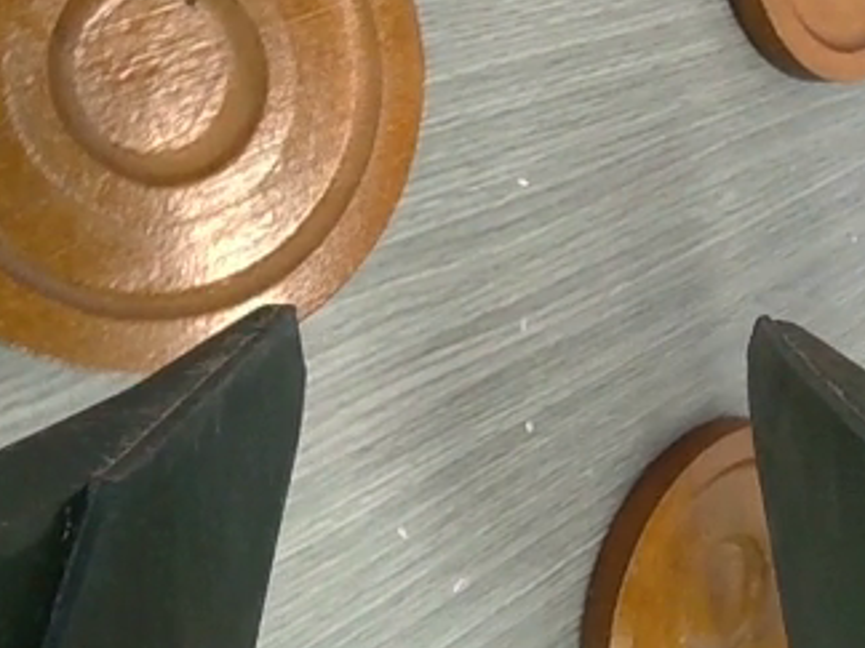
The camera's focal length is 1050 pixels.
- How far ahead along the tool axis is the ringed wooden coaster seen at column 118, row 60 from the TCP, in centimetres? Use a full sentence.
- In the pointing direction, the distance still to close between the jaws and the ringed wooden coaster seen at column 118, row 60 is 5.7 cm.
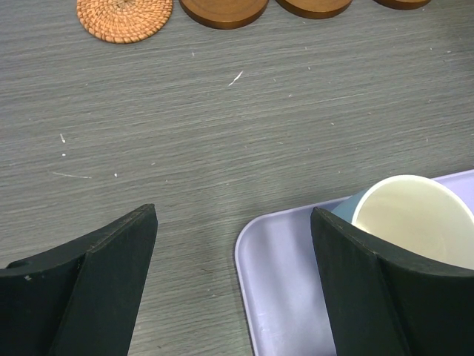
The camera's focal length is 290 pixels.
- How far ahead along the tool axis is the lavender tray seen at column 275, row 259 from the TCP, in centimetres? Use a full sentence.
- In the pointing direction, the distance still to close between the jaws and the lavender tray seen at column 275, row 259 is 2.7 cm.
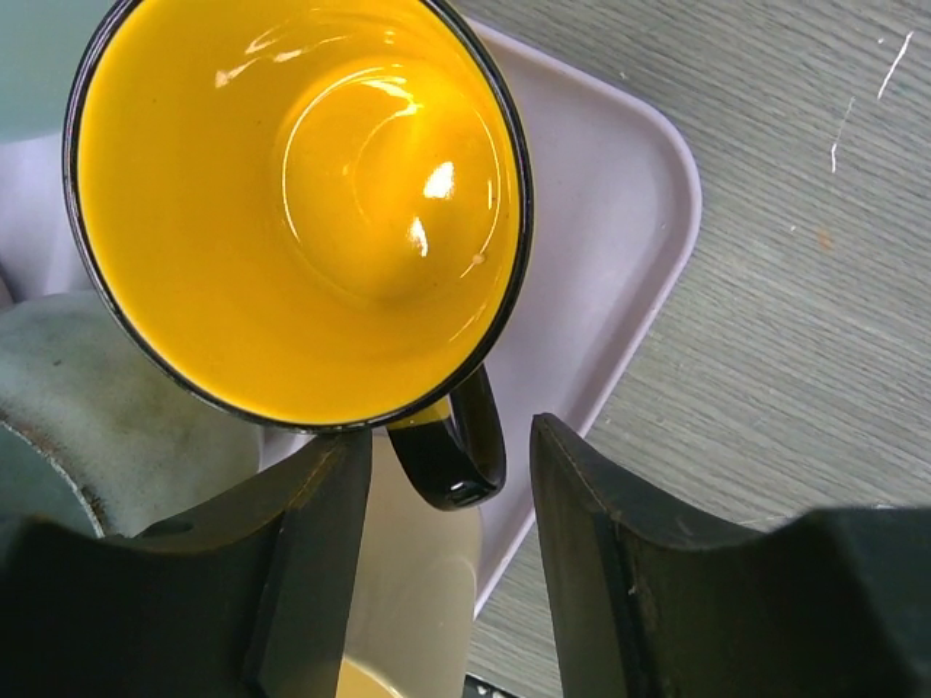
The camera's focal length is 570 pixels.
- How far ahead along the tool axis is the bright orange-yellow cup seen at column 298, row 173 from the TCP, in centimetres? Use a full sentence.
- In the pointing direction, the distance still to close between the jaws and the bright orange-yellow cup seen at column 298, row 173 is 4.1 cm.
